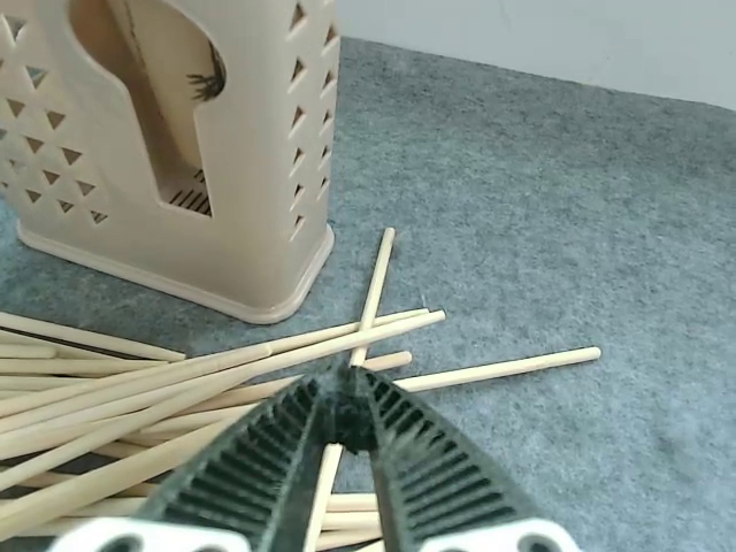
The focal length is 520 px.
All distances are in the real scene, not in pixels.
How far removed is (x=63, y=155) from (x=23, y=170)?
32 mm

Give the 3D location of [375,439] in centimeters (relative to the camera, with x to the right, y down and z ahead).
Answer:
(-0.1, 3.2, 10.2)

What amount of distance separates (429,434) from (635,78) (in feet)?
1.32

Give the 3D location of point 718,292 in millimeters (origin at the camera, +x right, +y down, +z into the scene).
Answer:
(177, 8, 273)

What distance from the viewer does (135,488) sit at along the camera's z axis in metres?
0.17

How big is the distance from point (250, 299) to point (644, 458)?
0.17 meters

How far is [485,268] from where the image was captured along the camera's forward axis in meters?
0.27

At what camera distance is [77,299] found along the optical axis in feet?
0.74

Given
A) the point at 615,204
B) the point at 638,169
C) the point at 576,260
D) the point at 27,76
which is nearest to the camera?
the point at 27,76

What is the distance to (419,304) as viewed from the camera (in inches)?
9.63

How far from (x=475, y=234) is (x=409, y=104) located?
13.0 cm

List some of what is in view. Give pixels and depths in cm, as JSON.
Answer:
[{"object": "basket", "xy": [174, 138], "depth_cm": 17.4}]

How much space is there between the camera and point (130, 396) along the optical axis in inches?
7.24

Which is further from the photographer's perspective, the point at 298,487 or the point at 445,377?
the point at 445,377

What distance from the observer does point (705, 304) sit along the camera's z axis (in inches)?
10.48

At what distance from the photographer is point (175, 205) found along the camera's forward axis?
19.0 cm

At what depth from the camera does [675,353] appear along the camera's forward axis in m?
0.24
